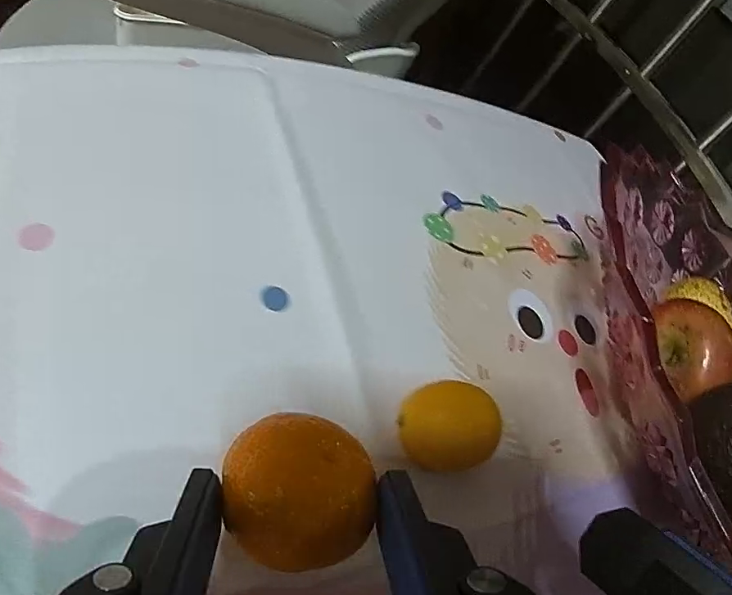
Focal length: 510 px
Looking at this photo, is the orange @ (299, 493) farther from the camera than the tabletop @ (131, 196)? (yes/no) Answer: No
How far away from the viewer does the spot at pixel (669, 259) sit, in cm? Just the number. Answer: 30.1
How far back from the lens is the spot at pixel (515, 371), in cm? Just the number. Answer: 21.6
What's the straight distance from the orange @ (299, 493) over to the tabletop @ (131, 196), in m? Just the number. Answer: 0.132
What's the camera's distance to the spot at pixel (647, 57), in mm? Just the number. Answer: 499
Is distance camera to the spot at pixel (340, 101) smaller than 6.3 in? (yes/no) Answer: No
